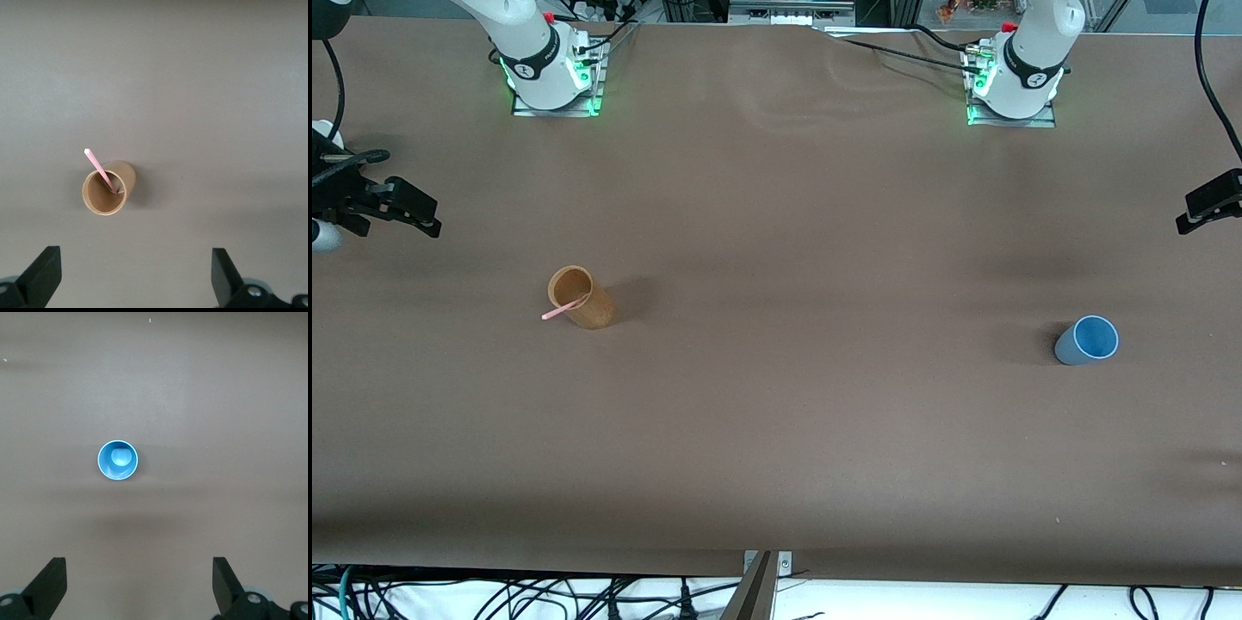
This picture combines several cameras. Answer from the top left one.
How far to the left or right of where the gripper is pointing is the brown cup seen at (128, 176)?
(a) right 4.0 centimetres
(b) left 4.0 centimetres
Answer: b
How far to the left or right of where the gripper is pointing is the chopstick seen at (95, 164)?
(a) right 8.3 centimetres
(b) left 8.3 centimetres
Answer: b
tcp to the chopstick seen at (95, 164) along the approach axis, how far
(a) 35.7 centimetres
(b) 25.3 centimetres
Answer: b
Quick one: in the hand's frame, is the chopstick seen at (95, 164) up or down from the tool line, and how far?
(a) down 2.4 centimetres
(b) up 2.4 centimetres
Answer: b
